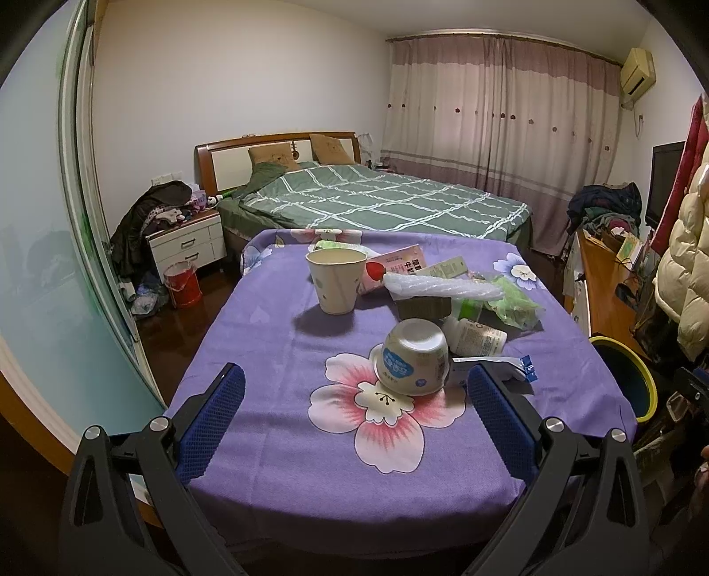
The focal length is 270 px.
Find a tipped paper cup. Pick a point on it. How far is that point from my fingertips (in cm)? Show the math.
Where the fingertips would meet: pixel (351, 362), depth ≈ 13.1 cm
Tipped paper cup: pixel (412, 359), depth ≈ 27.0 cm
Forward = object depth − fingertip depth = 27.0 − 13.1 = 13.9 cm
Right of the fingertips ≈ 6.3 cm
Down from the fingertips ≈ 3.5 cm
Distance = √(forward² + right² + down²) = √(13.9² + 6.3² + 3.5²) = 15.7 cm
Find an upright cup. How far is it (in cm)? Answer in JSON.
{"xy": [336, 279], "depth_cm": 37.0}
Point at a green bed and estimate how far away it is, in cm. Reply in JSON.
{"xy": [381, 200], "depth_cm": 173.7}
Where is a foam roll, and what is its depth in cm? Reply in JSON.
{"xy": [443, 288], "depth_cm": 29.7}
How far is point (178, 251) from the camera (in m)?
1.62
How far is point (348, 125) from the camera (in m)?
2.83
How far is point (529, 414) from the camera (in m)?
0.07
